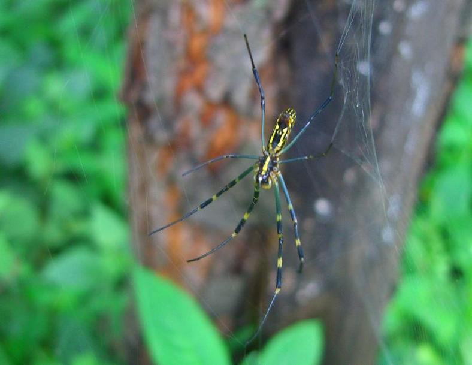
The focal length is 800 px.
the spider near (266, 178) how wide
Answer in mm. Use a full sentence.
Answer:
The breadth of the spider near (266, 178) is about 47 mm.
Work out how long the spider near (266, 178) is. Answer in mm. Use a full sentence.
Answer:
Measured along its longest side, the spider near (266, 178) is about 102 mm.
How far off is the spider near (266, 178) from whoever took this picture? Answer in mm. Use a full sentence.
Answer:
The depth of the spider near (266, 178) is 274 mm.
